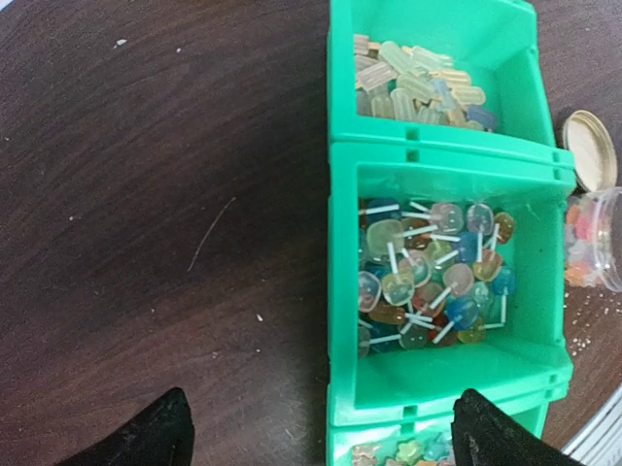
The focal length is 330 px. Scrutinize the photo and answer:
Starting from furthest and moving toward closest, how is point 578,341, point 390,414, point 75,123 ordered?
point 578,341, point 75,123, point 390,414

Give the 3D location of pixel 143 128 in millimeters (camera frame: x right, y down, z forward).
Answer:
(-122, -79, 195)

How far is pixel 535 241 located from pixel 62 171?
34.7cm

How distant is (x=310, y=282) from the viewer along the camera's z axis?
0.20m

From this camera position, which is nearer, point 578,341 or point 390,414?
point 390,414

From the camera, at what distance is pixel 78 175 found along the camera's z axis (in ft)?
0.62

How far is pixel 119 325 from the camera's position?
0.19 metres

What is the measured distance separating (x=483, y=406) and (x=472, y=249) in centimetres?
14.5

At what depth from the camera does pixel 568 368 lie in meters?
0.14

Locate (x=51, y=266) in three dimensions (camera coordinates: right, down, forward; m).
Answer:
(-0.195, 0.017, 0.182)

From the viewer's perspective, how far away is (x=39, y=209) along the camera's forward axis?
0.18 metres

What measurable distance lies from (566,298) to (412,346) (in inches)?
6.38

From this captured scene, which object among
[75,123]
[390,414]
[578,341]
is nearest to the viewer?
[390,414]

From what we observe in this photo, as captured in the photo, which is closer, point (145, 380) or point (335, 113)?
point (335, 113)

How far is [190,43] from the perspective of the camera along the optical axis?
20.0 cm

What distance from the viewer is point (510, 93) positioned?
21.0 centimetres

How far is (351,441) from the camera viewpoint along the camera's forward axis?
12.4 centimetres

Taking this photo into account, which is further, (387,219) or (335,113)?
(387,219)

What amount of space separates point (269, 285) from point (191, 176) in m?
0.09

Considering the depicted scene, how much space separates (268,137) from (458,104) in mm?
141

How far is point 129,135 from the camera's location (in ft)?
0.63

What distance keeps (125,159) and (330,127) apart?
152mm

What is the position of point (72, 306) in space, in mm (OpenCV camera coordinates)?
(-175, 45, 184)
